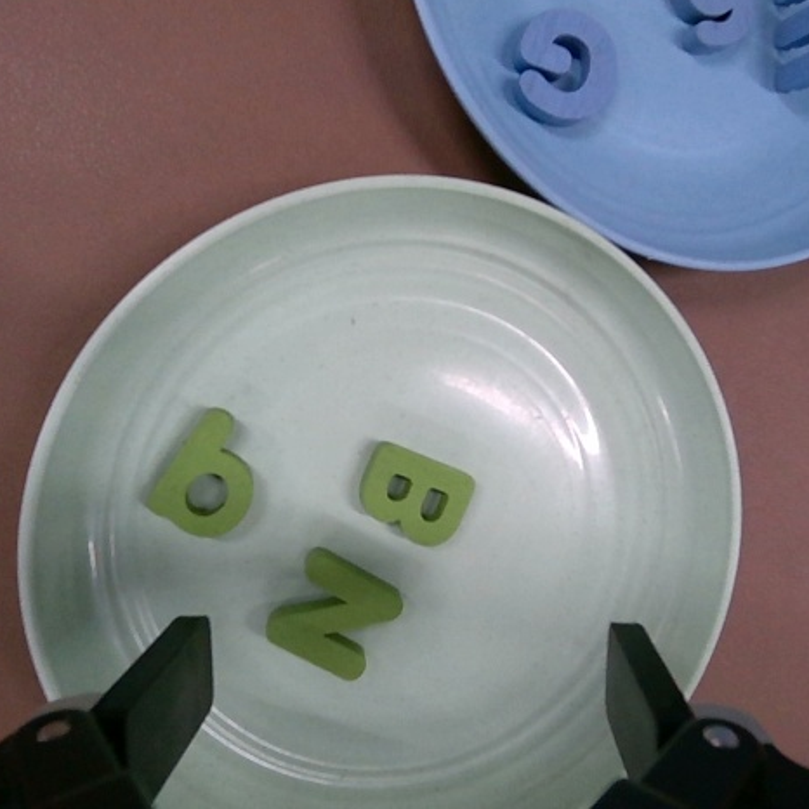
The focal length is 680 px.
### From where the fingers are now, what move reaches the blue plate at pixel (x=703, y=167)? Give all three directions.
right 92 millimetres, up 133 millimetres, forward 67 millimetres

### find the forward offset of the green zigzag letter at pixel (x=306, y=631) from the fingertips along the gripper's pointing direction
26 millimetres

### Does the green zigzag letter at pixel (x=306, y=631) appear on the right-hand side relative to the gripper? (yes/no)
no

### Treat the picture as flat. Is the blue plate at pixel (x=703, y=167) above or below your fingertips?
above

